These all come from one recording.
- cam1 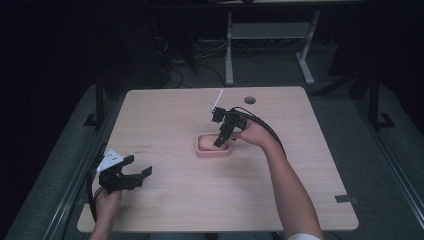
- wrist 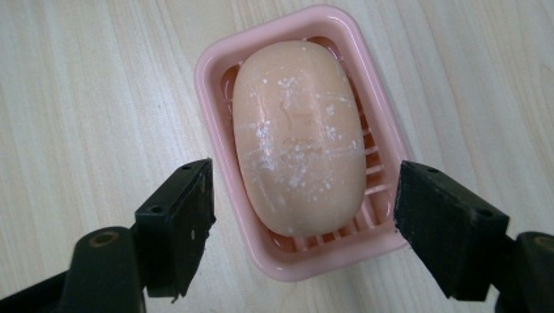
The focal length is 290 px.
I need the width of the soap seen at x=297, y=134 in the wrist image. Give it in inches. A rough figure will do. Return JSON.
{"answer_in": 2}
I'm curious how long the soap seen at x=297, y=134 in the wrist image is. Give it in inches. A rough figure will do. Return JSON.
{"answer_in": 4}
